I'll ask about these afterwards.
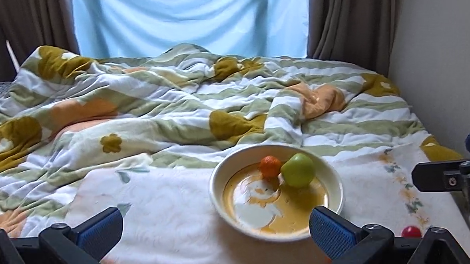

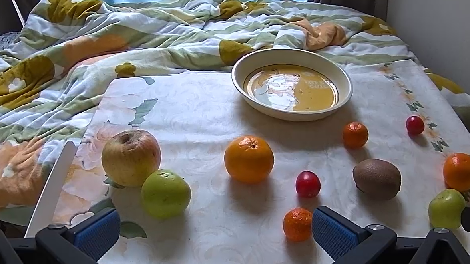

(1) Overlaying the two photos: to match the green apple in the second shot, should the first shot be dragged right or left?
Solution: left
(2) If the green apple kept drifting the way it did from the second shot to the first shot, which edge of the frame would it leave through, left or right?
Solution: right
